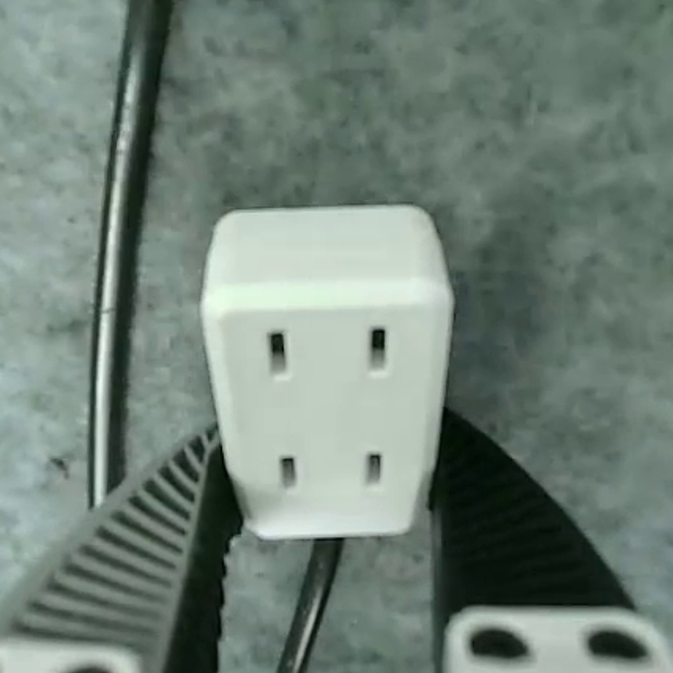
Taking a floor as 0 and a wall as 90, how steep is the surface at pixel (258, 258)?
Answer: 72°
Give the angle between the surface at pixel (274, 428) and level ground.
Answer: 11°
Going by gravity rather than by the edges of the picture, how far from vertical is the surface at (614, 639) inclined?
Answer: 0°
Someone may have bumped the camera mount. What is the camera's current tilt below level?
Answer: 60°
